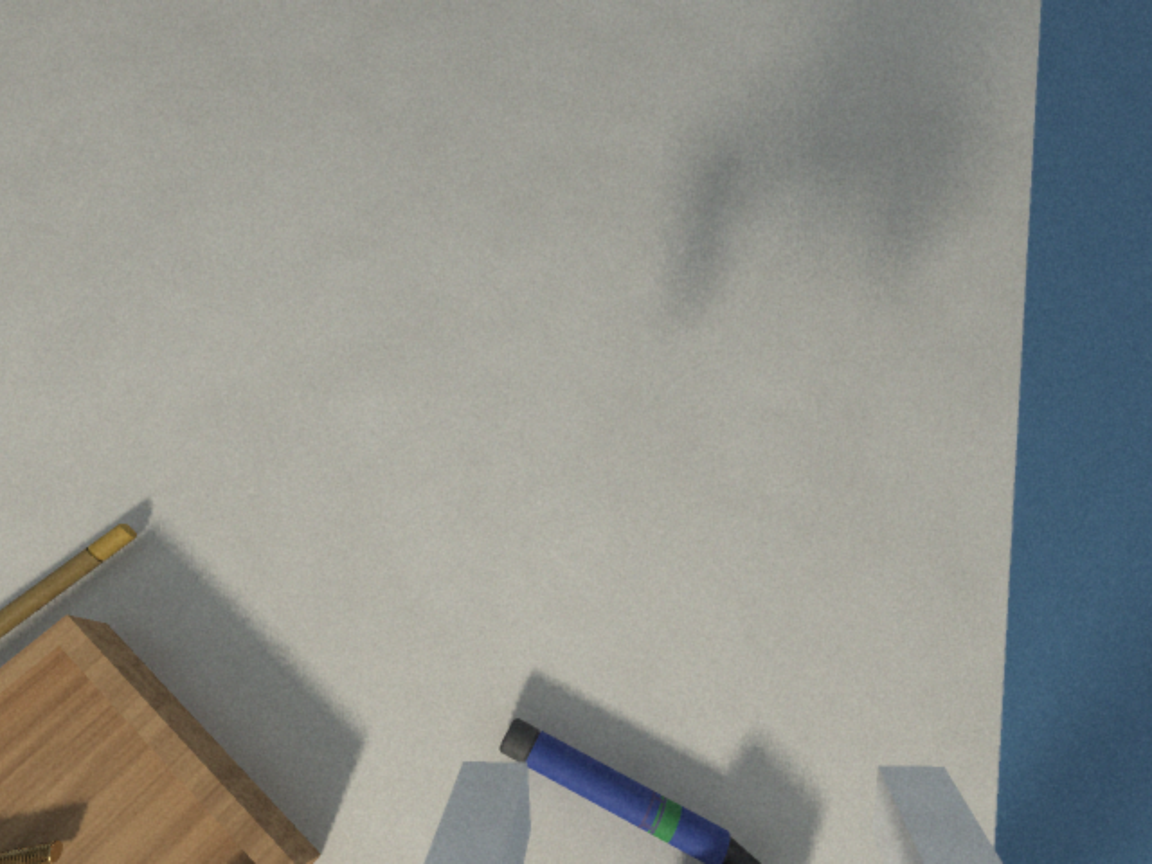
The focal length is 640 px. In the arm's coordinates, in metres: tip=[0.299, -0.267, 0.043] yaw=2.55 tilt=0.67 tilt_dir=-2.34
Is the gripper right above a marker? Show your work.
Marker: pixel (623, 796)
Where the gripper would land, going straight down: (633, 762)
Offset right in the picture ≈ -0.005 m
Offset up in the picture ≈ -0.009 m
Picture right, in the arm's axes = (cos(yaw), sin(yaw)) = (cos(2.55), sin(2.55)) = (-0.830, 0.558)
Picture up, in the arm's axes = (-sin(yaw), cos(yaw)) = (-0.558, -0.830)
Move = offset right × picture right + offset up × picture up = -0.005 × (-0.830, 0.558) + (-0.009) × (-0.558, -0.830) = (0.009, 0.005) m
New position = tip + move = (0.299, -0.267) + (0.009, 0.005) = (0.308, -0.262) m
Distance to move = √(0.009² + 0.005²) = 0.010 m
Lined up (within 0.02 m)? 0.010 < 0.02, so yes
